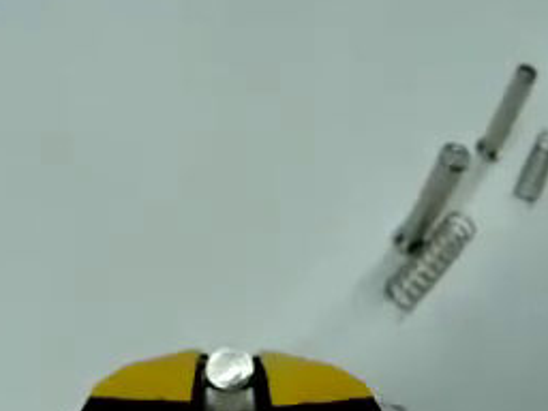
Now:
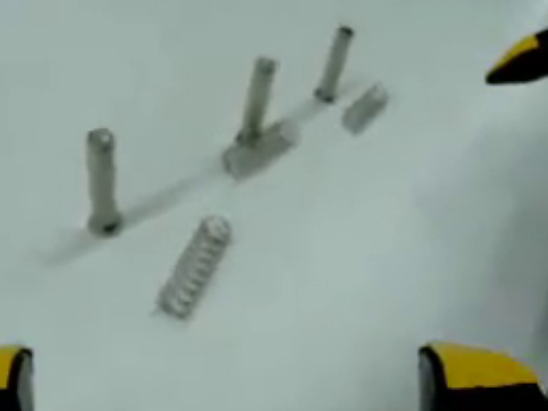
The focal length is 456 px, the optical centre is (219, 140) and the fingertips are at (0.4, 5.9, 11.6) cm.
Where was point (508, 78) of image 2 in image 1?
out of view
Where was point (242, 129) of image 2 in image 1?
[405, 230]
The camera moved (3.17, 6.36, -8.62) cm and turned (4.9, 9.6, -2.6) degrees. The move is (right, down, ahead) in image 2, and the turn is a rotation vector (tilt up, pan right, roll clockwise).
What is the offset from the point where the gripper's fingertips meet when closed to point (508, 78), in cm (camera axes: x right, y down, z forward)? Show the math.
In image 1: out of view, so can't triangulate
Estimated depth ≈ 25.9 cm
Right of the camera ≈ 19.4 cm
Down from the camera ≈ -4.2 cm
From the fingertips = (right, down, depth) - fingertips = (19.4, -4.2, 25.9) - (0.4, 5.9, 11.6) = (19.0, -10.1, 14.3) cm
Is that point where the fingertips would close? no
